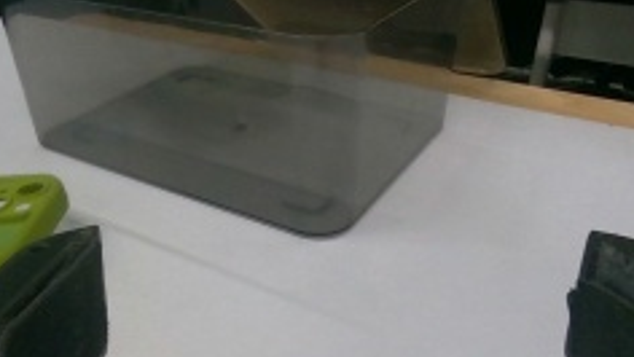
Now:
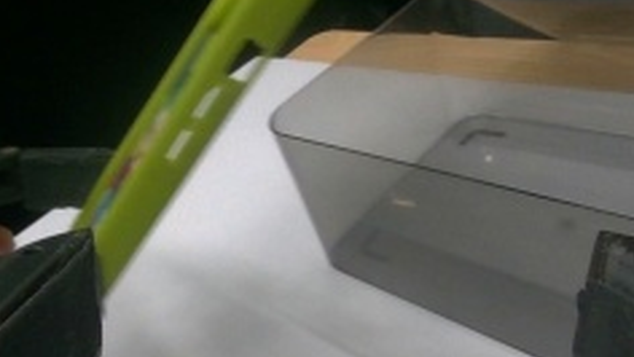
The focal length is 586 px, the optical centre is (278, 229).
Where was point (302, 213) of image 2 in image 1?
[24, 115]
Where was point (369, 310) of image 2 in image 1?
[65, 174]
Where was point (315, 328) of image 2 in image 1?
hidden
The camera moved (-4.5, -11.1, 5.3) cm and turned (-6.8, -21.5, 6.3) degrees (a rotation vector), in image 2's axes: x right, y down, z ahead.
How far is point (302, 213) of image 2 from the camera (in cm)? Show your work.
Same point in image 1: (24, 115)
Lens distortion: small
With the camera's turn undone = (24, 115) rotated by (6.8, 21.5, -6.3) degrees = (241, 69)
Shift in y = 69 − 213 = -144 px
Pixels from centre = 69 − 229 = -160 px
Depth = (focal length × move down − pixels from centre × move ahead) / shift = (586 × (-11.1) − (-160) × 5.3) / (-144) = (-6504.6 − (-848)) / (-144) = -5656.6 / (-144) = 39.3 cm
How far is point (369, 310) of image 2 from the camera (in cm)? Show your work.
Same point in image 1: (65, 174)
Lens distortion: small
With the camera's turn undone = (65, 174) rotated by (6.8, 21.5, -6.3) degrees = (284, 119)
Shift in y = 119 − 310 = -191 px
Pixels from centre = 119 − 229 = -110 px
Depth = (focal length × move down − pixels from centre × move ahead) / shift = (586 × (-11.1) − (-110) × 5.3) / (-191) = (-6504.6 − (-583)) / (-191) = -5921.6 / (-191) = 31.0 cm
